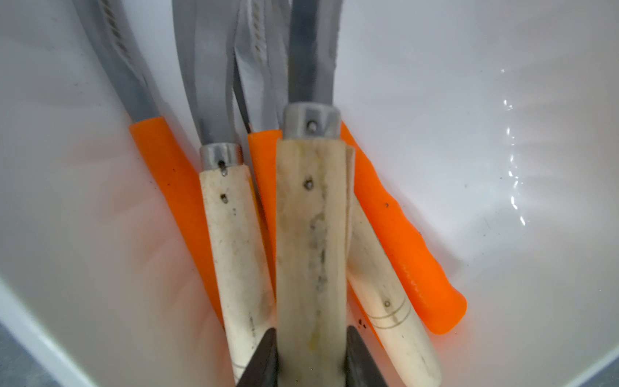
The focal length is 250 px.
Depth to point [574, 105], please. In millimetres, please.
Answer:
around 134 millimetres
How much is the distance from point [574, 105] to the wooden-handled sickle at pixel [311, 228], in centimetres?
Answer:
around 16.9 centimetres
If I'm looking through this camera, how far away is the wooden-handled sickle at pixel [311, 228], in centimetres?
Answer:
around 6.3 centimetres
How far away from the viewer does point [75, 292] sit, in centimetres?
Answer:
around 7.0 centimetres
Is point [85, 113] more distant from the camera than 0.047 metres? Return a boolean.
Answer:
true
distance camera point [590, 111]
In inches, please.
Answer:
around 5.1 inches
